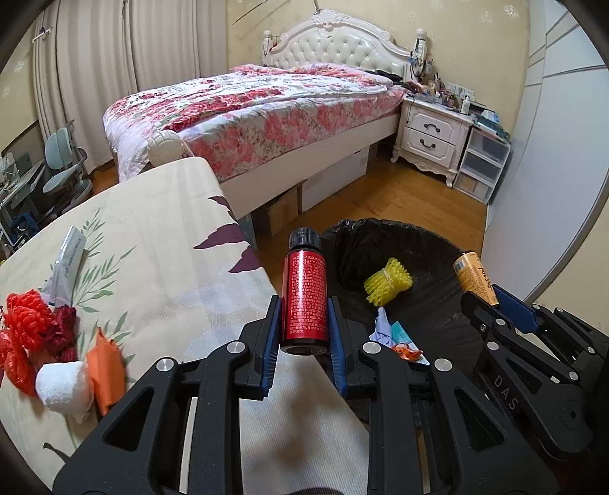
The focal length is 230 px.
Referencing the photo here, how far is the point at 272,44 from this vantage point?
2015 mm

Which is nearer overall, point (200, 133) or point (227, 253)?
point (227, 253)

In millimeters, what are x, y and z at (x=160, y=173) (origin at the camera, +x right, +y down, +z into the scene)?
(-217, -108, 294)

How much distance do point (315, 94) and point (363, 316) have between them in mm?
879

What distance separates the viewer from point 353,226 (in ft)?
1.027

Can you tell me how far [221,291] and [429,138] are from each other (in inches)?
68.60

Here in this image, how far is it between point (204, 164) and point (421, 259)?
0.355 m

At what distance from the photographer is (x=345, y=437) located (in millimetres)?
100

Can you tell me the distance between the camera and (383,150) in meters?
1.772

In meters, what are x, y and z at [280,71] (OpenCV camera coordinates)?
(-0.215, -1.500, 1.608)

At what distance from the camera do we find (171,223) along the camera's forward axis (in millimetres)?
214

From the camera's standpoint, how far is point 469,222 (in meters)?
1.225

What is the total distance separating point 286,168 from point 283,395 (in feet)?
2.801

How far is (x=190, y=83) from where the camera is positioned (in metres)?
1.535

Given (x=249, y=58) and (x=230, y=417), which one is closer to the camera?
(x=230, y=417)

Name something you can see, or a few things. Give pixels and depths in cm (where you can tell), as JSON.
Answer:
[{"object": "white wad", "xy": [64, 386]}, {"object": "red bottle", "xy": [304, 297], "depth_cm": 10.7}, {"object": "bin", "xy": [400, 243], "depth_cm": 32.9}, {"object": "cloth-covered worktop", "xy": [164, 243], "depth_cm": 19.3}, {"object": "gold bottle", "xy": [474, 277], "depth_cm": 13.9}, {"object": "grey tube", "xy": [68, 262]}]

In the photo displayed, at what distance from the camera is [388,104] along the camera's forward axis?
1240mm

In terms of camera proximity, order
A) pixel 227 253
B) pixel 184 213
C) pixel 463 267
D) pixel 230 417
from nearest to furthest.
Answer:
pixel 230 417, pixel 463 267, pixel 227 253, pixel 184 213
